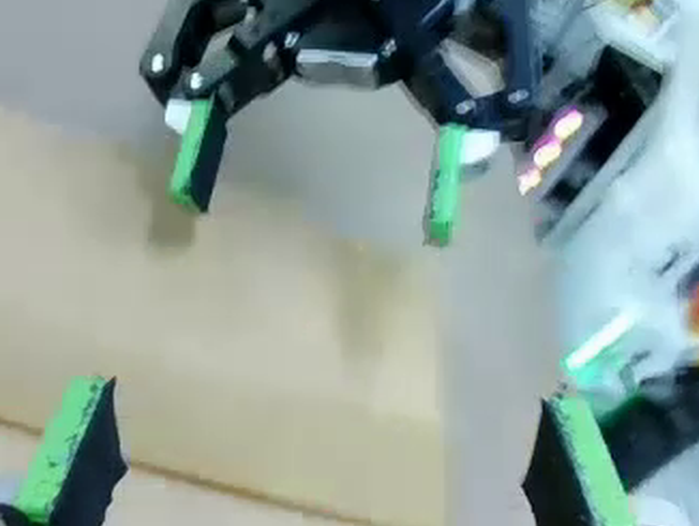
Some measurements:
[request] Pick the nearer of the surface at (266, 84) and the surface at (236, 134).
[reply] the surface at (266, 84)
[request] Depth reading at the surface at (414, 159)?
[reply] approx. 63.5 cm
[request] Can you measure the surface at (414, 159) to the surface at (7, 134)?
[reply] approx. 39.2 cm
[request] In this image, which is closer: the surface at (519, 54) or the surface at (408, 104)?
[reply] the surface at (519, 54)
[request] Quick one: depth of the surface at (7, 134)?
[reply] approx. 29.7 cm
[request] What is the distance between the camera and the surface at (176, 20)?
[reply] approx. 29.2 cm
